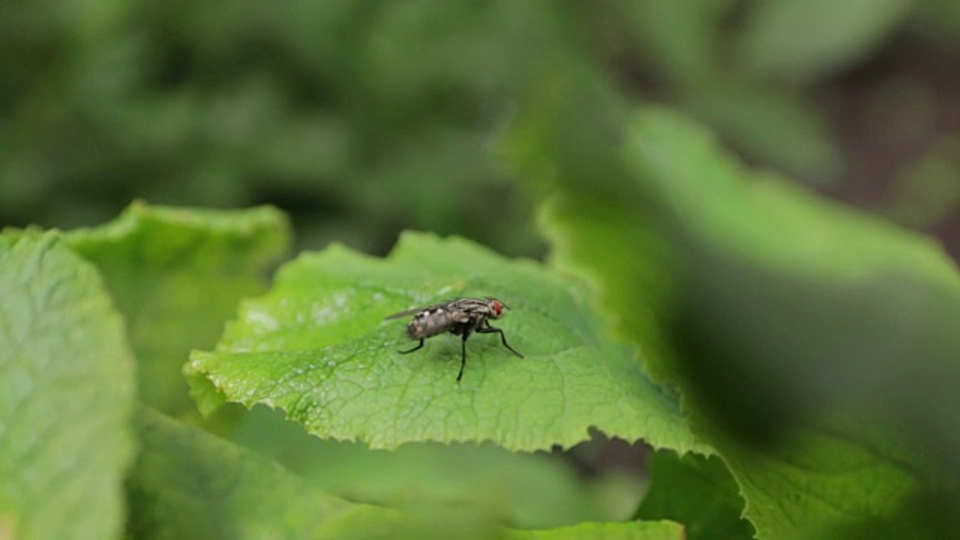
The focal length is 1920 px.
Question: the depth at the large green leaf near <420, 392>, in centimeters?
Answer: 17.0 centimeters

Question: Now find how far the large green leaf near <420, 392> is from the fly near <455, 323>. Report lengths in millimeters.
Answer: 17 millimeters

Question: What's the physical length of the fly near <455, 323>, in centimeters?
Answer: 1.1 centimeters

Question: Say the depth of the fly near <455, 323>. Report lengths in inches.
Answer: 7.3 inches

